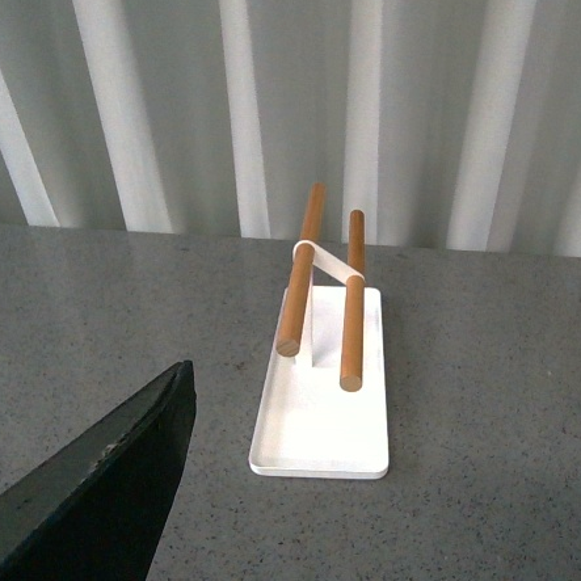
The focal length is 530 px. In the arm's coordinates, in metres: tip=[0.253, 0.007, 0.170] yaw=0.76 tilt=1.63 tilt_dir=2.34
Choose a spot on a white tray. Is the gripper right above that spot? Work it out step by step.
White tray: pixel (324, 430)
Spot straight below the gripper: below the image
Gap right in the image ~ -0.029 m
Gap up in the image ~ 0.247 m
Image right, in the arm's axes = (cos(yaw), sin(yaw)) = (cos(0.76), sin(0.76)) = (0.725, 0.689)
Image up, in the arm's axes = (-sin(yaw), cos(yaw)) = (-0.689, 0.725)
Move = gap right * image right + gap up * image up = -0.029 * (0.725, 0.689) + 0.247 * (-0.689, 0.725) = (-0.191, 0.159) m
New position = tip + move = (0.253, 0.007) + (-0.191, 0.159) = (0.062, 0.166) m
Length of the move = sqrt((-0.191)**2 + 0.159**2) = 0.249 m
Lined up (within 0.02 m)? 0.249 >= 0.02, so no
